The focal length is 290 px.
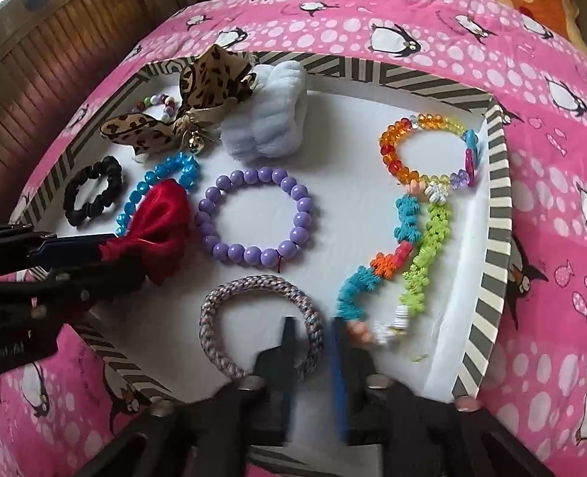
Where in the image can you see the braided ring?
[260,327]

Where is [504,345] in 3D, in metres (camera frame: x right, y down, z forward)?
(0.105, 0.052, 0.107)

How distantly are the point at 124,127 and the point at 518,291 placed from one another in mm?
277

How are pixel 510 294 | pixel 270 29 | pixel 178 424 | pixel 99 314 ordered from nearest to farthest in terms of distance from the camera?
pixel 178 424
pixel 510 294
pixel 99 314
pixel 270 29

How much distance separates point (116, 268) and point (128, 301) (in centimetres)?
4.2

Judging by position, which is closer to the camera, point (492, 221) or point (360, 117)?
point (492, 221)

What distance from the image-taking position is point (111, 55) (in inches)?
16.55

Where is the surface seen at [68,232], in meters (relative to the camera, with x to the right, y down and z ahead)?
(-0.194, -0.008, 0.191)

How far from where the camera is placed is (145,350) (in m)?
0.136

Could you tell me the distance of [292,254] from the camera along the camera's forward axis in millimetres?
143

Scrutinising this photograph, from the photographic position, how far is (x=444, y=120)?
0.168m

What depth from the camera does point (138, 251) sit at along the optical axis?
0.441 feet

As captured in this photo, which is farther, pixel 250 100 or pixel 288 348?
pixel 250 100

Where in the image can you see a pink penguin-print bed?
(583, 184)

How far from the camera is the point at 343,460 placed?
98mm

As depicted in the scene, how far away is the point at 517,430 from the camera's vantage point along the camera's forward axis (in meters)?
0.085

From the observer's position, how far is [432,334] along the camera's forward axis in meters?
0.117

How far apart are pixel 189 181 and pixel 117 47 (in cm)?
54.2

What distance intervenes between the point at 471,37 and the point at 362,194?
250 mm
